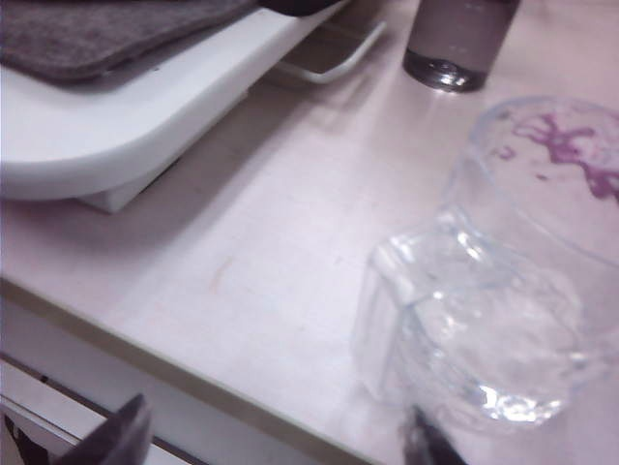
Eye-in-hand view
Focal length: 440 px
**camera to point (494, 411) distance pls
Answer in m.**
0.166

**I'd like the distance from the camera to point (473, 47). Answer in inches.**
12.9

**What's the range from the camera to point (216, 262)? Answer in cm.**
20.3

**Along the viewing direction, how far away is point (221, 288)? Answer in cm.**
19.3

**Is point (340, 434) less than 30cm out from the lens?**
yep

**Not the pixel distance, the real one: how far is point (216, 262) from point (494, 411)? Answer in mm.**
131

